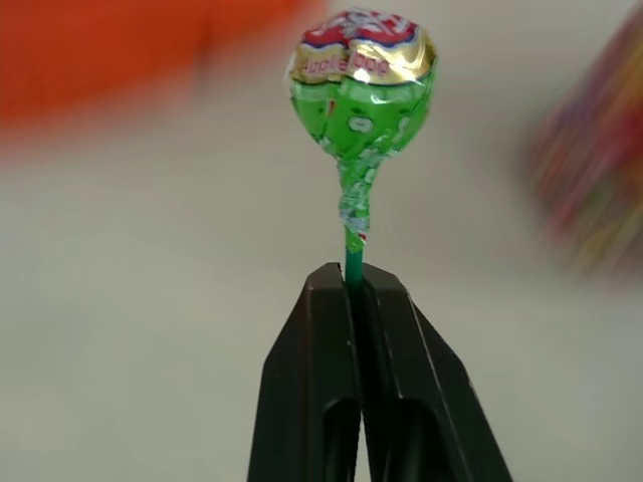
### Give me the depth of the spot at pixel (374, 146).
It's about 3.4 inches away.

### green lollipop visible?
yes

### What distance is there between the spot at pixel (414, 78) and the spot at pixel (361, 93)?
Around 0.5 inches, point to point.

